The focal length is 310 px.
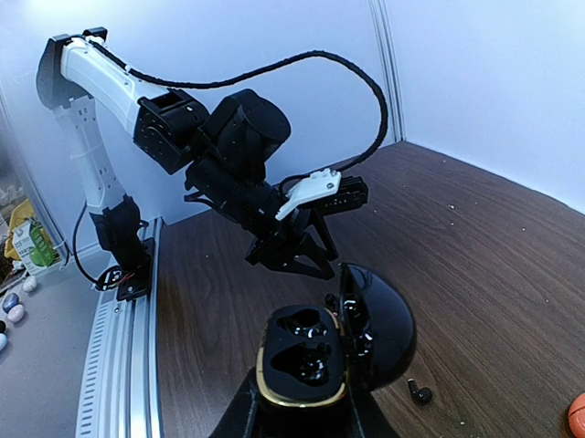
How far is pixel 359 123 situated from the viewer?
839mm

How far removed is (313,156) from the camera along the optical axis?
0.819 metres

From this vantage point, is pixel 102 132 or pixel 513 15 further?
pixel 102 132

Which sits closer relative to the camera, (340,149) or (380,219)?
(380,219)

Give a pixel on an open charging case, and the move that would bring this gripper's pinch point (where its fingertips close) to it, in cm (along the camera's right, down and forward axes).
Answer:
(301, 358), offset (-0.1, -1.8, -1.7)

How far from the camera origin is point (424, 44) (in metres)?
0.638

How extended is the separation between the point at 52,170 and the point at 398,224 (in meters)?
0.781

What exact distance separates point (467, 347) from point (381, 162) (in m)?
0.533

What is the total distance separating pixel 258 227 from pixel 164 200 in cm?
49.2

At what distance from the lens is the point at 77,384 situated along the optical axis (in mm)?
317

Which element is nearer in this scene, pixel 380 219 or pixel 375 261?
pixel 375 261

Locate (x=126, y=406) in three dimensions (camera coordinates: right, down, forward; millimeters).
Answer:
(-204, 228, 285)

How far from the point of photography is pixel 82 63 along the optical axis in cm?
28.9

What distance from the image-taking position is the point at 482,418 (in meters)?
0.204

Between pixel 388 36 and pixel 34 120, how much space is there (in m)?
0.945

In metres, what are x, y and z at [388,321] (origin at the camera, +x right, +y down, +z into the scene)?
(0.024, 0.028, 0.076)

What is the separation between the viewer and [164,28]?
565 mm

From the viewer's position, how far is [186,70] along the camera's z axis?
0.625 meters
